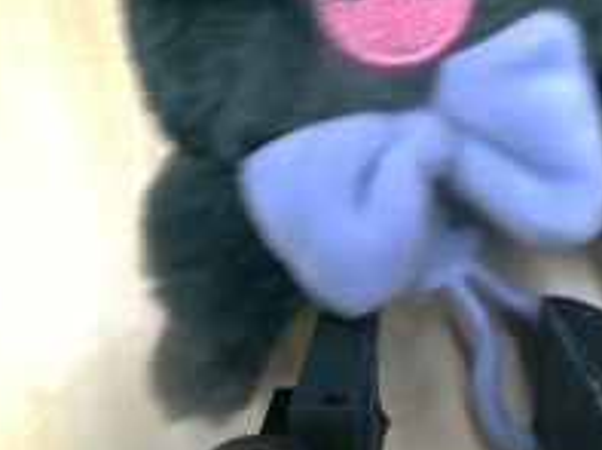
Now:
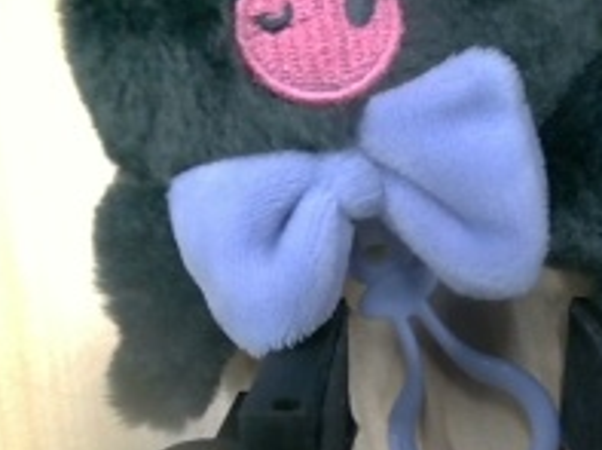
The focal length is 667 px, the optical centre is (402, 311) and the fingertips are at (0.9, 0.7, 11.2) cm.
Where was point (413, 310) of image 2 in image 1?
[470, 275]
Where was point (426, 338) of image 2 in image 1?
[488, 299]
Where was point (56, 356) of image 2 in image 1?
[73, 366]
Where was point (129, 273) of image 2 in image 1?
[186, 252]
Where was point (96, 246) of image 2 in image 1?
[144, 229]
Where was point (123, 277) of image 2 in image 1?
[178, 256]
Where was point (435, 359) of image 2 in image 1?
[499, 318]
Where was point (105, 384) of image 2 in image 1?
[145, 377]
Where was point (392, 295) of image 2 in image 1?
[448, 262]
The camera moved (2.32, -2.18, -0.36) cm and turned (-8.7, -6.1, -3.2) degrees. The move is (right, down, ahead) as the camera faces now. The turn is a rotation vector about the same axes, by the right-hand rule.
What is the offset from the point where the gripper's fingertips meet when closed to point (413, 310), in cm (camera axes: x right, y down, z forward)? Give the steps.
In image 1: (470, 275)
Lens distortion: small
Corrected for the turn = (470, 275) rotated by (8.7, 6.1, 3.2) degrees = (550, 176)
Parallax in x = 550 − 413 = 137 px
Pixels from centre = 550 − 402 = 148 px
Depth = (focal length × move right − pixels from centre × move ahead) ÷ parallax = (667 × 2.32 − 148 × (-0.36)) ÷ 137 = (1547.44 − (-53.28)) ÷ 137 = 1600.72 ÷ 137 = 11.7 cm
Right of the camera = (x − centre x) × depth ÷ focal length = (413 − 402) × 11.7 ÷ 667 = 0.2 cm
Down from the camera = (y − centre y) × depth ÷ focal length = (310 − 311) × 11.7 ÷ 667 = 0.0 cm
Offset = (right, down, depth) − fingertips = (0.2, 0.0, 11.7) − (0.9, 0.7, 11.2) = (-0.7, -0.7, 0.5) cm
Between the fingers? maybe
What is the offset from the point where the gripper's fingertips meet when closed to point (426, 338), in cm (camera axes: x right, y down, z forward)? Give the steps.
In image 1: (488, 299)
Lens distortion: small
Corrected for the turn = (488, 299) rotated by (8.7, 6.1, 3.2) degrees = (567, 202)
Parallax in x = 567 − 426 = 141 px
Pixels from centre = 567 − 402 = 165 px
Depth = (focal length × move right − pixels from centre × move ahead) ÷ parallax = (667 × 2.32 − 165 × (-0.36)) ÷ 141 = (1547.44 − (-59.4)) ÷ 141 = 1606.84 ÷ 141 = 11.4 cm
Right of the camera = (x − centre x) × depth ÷ focal length = (426 − 402) × 11.4 ÷ 667 = 0.4 cm
Down from the camera = (y − centre y) × depth ÷ focal length = (338 − 311) × 11.4 ÷ 667 = 0.5 cm
Offset = (right, down, depth) − fingertips = (0.4, 0.5, 11.4) − (0.9, 0.7, 11.2) = (-0.5, -0.2, 0.2) cm
Between the fingers? yes
